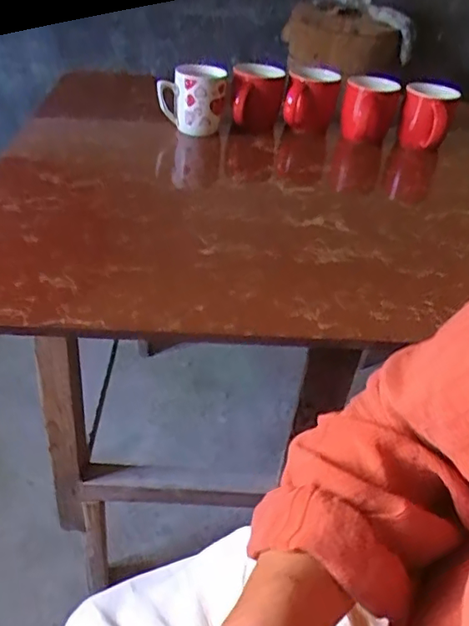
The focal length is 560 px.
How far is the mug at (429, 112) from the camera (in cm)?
82.0
